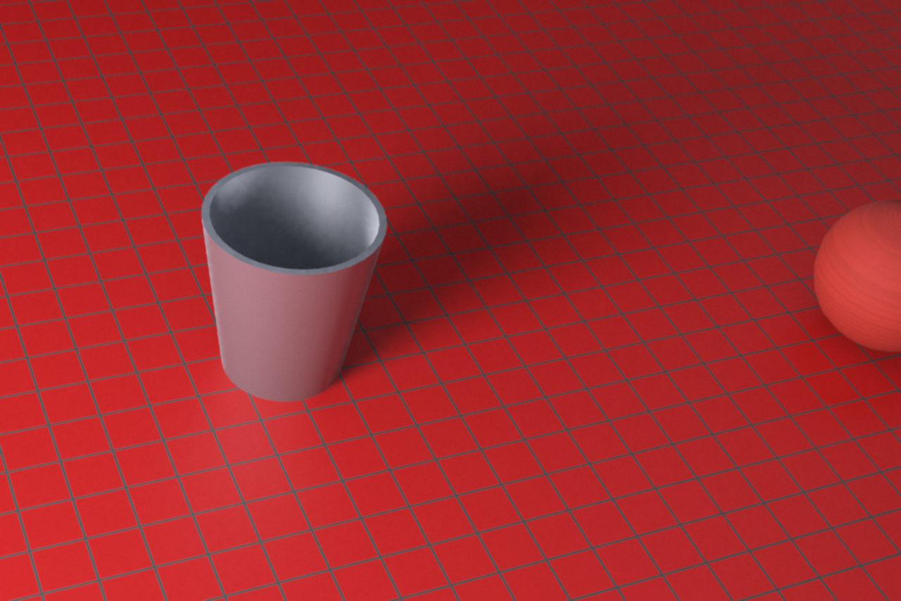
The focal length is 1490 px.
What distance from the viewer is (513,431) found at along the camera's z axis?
0.607 m

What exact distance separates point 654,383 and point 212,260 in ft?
0.658

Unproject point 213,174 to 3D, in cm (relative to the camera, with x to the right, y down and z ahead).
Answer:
(-11.3, -6.0, 71.2)

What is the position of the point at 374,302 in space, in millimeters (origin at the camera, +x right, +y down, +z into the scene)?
(-34, 1, 657)

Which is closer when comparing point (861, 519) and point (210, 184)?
point (861, 519)

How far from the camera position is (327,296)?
56.0 cm

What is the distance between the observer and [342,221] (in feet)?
1.978

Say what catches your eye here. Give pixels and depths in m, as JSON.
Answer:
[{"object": "cup", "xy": [284, 308], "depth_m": 0.559}]

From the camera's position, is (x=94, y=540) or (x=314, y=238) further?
(x=314, y=238)

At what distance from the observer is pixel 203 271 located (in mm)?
657

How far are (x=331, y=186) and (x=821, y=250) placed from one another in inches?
8.95

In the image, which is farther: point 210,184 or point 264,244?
point 210,184

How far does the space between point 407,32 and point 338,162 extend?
138 mm

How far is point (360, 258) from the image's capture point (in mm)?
558

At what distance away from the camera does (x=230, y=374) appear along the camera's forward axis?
0.604 meters

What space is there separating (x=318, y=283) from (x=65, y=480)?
0.119 metres

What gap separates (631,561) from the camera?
56.3cm

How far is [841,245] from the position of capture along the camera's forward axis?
2.149 feet
